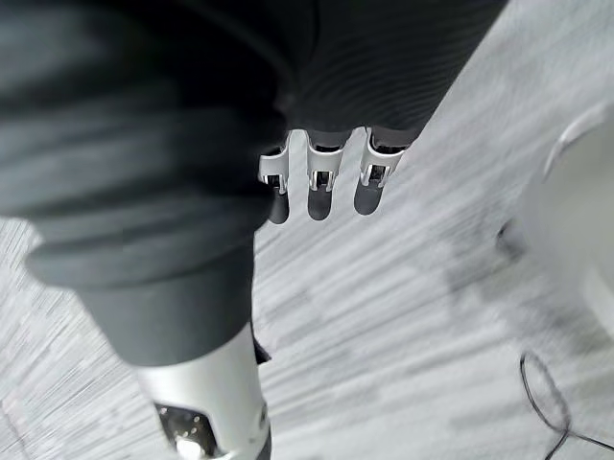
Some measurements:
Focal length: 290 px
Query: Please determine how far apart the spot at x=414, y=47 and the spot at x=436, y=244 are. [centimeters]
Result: A straight line from the spot at x=414, y=47 to the spot at x=436, y=244 would be 58.4 centimetres long.
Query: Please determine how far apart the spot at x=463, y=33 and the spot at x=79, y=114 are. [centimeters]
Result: A straight line from the spot at x=463, y=33 to the spot at x=79, y=114 would be 8.2 centimetres long.
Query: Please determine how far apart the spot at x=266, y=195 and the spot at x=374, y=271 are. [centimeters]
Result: A straight line from the spot at x=266, y=195 to the spot at x=374, y=271 would be 61.8 centimetres long.
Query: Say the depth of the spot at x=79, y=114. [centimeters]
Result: The scene depth at the spot at x=79, y=114 is 4.0 centimetres.
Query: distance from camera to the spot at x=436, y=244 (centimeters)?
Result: From the viewpoint of this photo, the spot at x=436, y=244 is 59.4 centimetres away.
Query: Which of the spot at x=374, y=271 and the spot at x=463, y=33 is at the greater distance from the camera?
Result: Out of the spot at x=374, y=271 and the spot at x=463, y=33, the one further from the camera is the spot at x=374, y=271.
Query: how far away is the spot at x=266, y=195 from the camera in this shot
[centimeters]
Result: Seen from the camera, the spot at x=266, y=195 lies at a depth of 6.4 centimetres.
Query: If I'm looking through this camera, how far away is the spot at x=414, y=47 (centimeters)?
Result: Along the camera's viewing axis, the spot at x=414, y=47 is 7.0 centimetres out.
